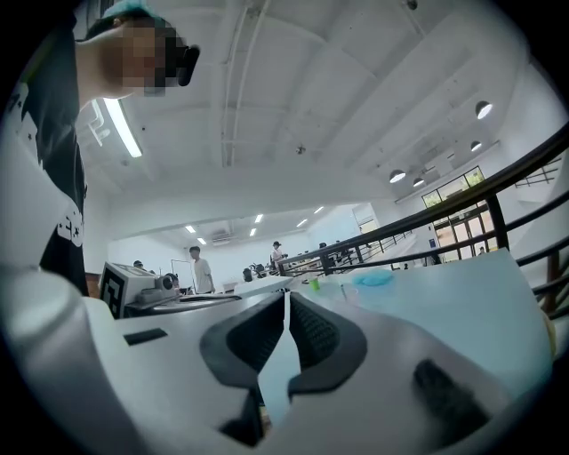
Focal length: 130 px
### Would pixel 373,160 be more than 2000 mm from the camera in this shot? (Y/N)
Y.

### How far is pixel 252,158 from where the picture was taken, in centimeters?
325.1 cm.

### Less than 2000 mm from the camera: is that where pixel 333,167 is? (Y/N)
N.

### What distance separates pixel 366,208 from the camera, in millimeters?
5294 mm.

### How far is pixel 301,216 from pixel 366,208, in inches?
112.5 in.

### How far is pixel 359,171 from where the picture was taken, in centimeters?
501.5 cm.

